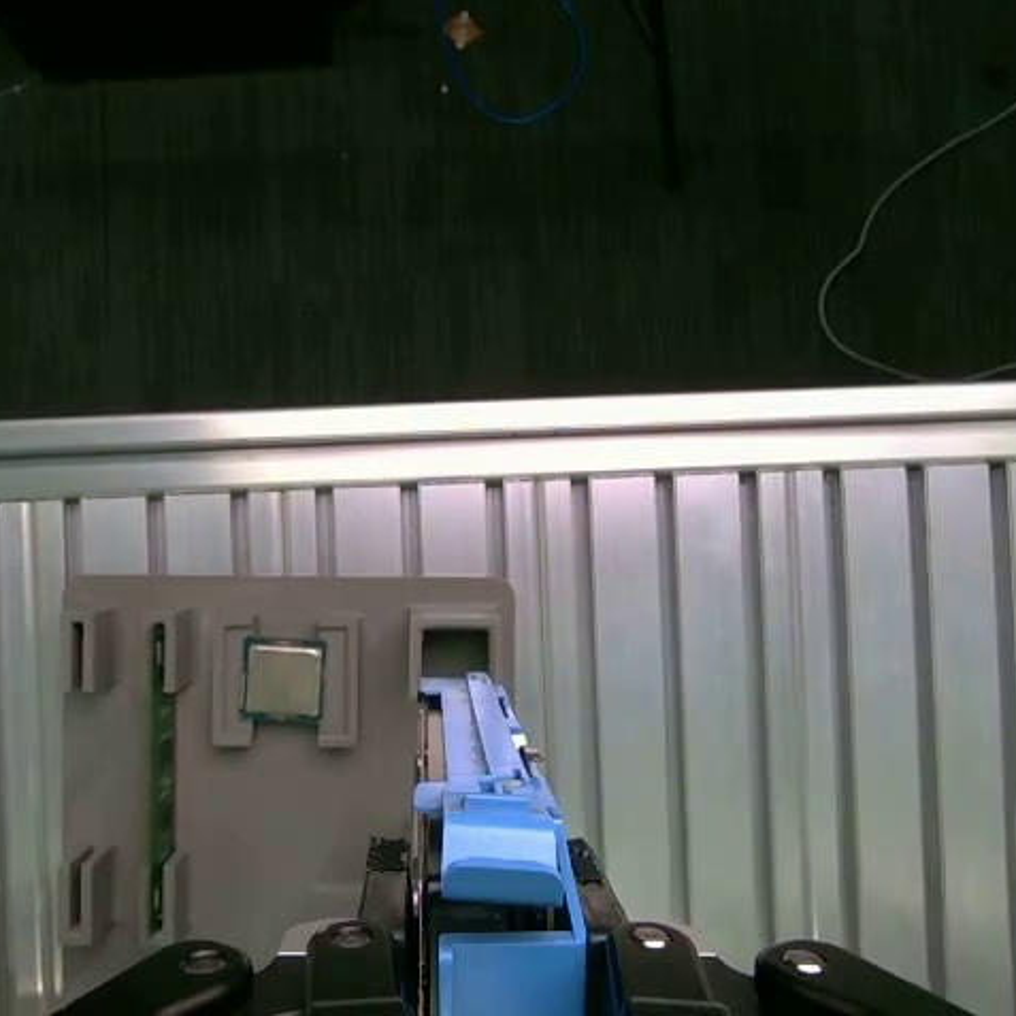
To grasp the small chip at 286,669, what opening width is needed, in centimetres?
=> 3.4 cm
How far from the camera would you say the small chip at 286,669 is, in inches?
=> 14.7 in
